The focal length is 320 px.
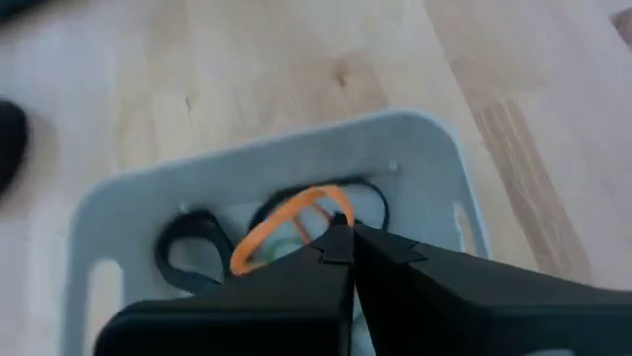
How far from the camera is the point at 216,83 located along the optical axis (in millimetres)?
268

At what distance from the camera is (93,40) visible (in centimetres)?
32.6

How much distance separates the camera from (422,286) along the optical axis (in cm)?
5.6

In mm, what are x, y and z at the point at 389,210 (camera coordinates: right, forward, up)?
(45, 202, -18)

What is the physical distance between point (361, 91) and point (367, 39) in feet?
0.141

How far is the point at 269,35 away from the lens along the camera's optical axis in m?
0.265

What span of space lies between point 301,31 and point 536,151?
189 mm

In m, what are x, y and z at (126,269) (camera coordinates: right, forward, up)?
(-0.112, 0.185, -0.051)

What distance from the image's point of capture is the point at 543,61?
199 mm

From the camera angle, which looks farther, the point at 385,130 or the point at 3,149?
the point at 3,149

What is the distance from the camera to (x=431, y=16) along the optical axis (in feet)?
0.748

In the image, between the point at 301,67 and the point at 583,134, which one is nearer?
the point at 583,134

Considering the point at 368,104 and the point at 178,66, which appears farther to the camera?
the point at 178,66

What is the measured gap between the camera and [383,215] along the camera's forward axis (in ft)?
0.664

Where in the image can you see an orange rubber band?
(281, 229)

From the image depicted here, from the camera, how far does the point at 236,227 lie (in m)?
0.216

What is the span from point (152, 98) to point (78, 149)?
0.293ft

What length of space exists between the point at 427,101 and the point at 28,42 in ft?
1.427
